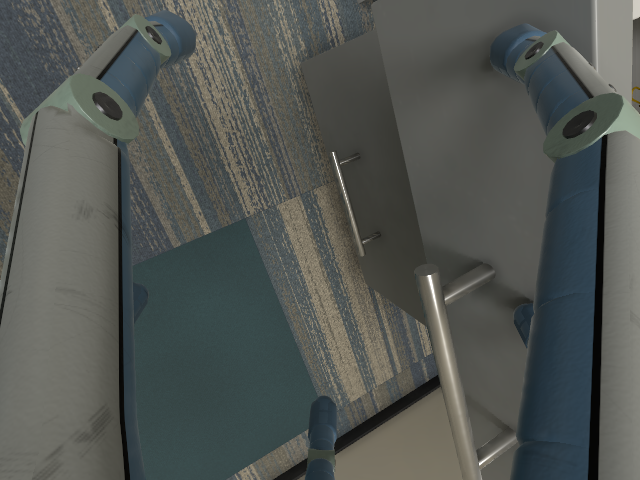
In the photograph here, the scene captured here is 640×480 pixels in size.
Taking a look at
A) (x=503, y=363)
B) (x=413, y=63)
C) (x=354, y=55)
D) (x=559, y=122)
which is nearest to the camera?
(x=559, y=122)

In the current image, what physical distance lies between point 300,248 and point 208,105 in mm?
296

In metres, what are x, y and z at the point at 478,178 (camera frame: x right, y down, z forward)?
(0.076, -0.030, 0.185)

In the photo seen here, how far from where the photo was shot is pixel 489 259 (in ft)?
0.664

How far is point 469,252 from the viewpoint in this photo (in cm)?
21.5

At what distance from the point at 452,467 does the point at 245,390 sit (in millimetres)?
439

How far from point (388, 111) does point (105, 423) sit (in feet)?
1.470

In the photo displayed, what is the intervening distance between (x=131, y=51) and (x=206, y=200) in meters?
0.572

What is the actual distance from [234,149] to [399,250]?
31.7cm

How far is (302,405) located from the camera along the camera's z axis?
32.63 inches

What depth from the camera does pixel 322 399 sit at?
213mm

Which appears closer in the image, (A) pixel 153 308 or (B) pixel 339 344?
(A) pixel 153 308

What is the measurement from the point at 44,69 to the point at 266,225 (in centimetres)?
38.4

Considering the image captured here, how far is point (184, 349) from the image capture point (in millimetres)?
692

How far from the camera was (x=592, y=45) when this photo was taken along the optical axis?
0.117 m

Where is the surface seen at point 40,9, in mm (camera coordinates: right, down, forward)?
(-363, -300, 499)

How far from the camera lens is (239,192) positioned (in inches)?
25.97

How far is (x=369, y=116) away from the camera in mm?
485

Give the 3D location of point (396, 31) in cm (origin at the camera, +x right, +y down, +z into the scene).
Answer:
(3.8, -10.5, 19.3)

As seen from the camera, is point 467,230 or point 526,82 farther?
point 467,230

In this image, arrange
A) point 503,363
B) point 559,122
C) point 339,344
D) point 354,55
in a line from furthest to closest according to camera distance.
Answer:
point 339,344 > point 354,55 > point 503,363 > point 559,122

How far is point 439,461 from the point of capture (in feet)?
2.563

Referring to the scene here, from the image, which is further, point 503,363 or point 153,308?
point 153,308
